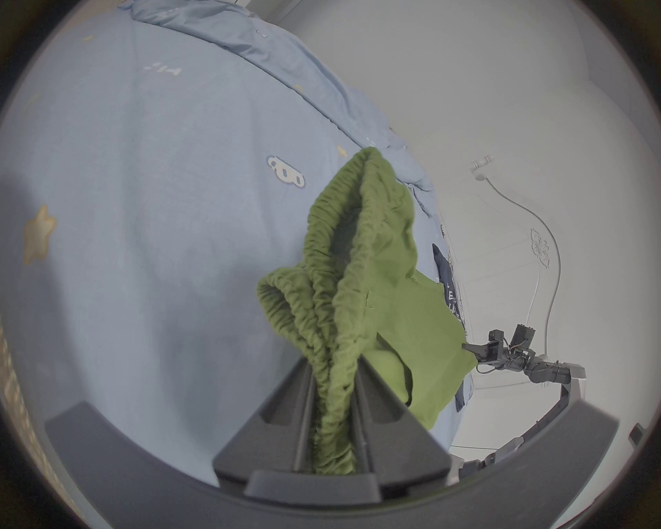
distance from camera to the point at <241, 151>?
0.150 m.
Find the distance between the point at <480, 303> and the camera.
0.794 m.
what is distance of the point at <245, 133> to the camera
0.160 m.
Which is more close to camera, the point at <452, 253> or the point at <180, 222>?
The point at <180, 222>.
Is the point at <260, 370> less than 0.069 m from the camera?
No.
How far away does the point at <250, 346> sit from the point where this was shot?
0.110 m.
